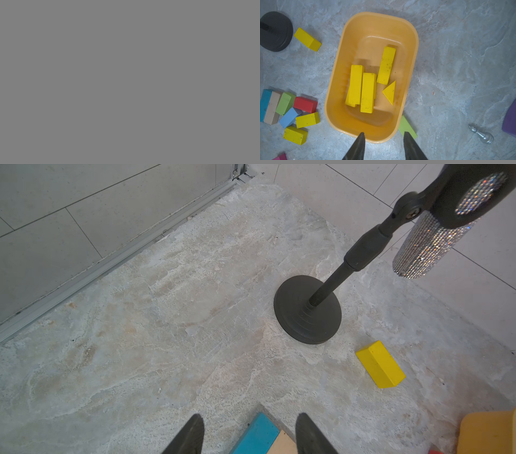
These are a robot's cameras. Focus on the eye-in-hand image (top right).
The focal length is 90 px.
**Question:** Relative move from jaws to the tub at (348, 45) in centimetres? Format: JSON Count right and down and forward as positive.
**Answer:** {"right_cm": -9.0, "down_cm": -6.9, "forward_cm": 17.3}

